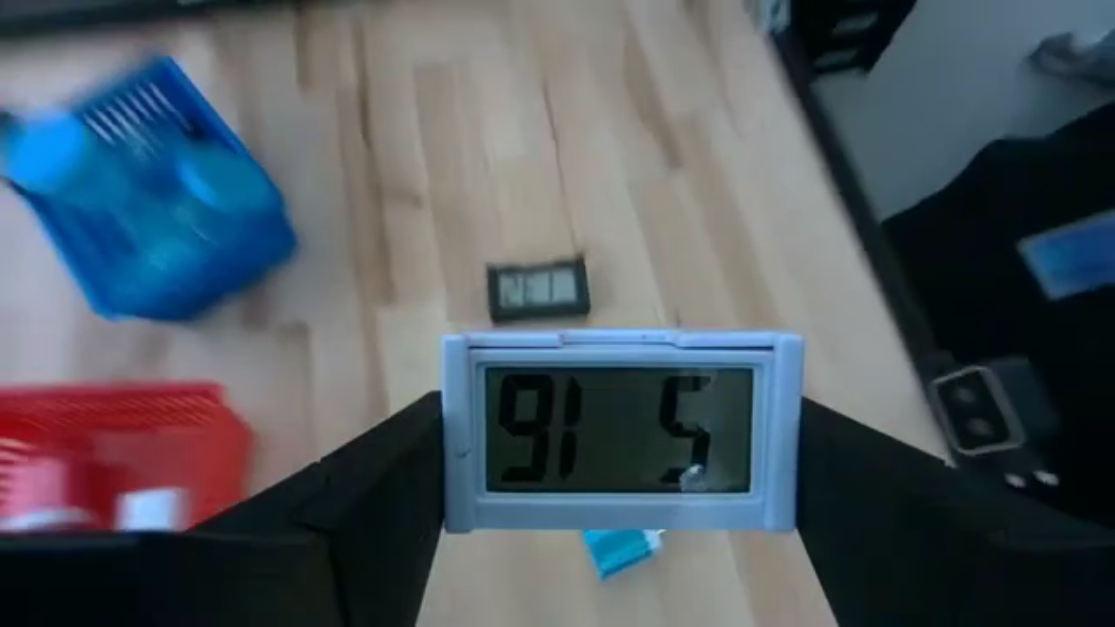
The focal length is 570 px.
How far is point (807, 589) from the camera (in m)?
0.329
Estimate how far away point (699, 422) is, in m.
0.093
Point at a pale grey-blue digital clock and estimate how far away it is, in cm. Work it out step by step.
Location: (619, 432)
Edge pixels: (445, 431), (798, 429)
Apparent size = √((798 − 445)² + (431 − 429)²) = 353 px
Physical size ≈ 5.9 cm
Depth = focal length × physical size ÷ apparent size = 570 × 5.9 ÷ 353 = 9.5 cm
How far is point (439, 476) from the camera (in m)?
0.093
